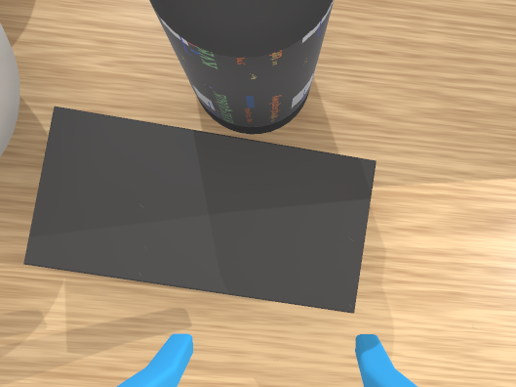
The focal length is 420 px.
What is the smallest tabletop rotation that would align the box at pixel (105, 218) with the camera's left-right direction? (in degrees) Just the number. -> 9
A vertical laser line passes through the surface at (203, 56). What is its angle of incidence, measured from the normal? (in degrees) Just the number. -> 90
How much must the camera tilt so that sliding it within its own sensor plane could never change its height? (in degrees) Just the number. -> 7
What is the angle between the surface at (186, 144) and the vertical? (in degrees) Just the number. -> 90
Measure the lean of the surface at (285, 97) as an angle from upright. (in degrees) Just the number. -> 0
